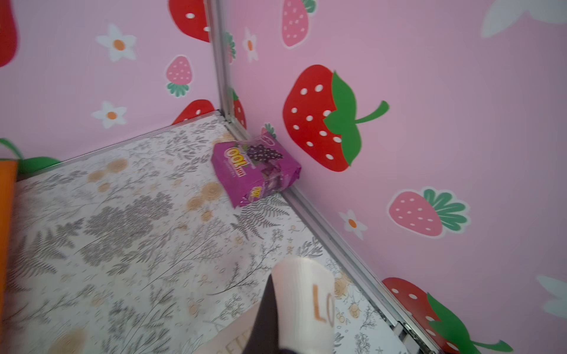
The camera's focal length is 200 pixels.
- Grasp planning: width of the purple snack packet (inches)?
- 6.2 inches
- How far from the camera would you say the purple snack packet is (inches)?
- 15.7 inches
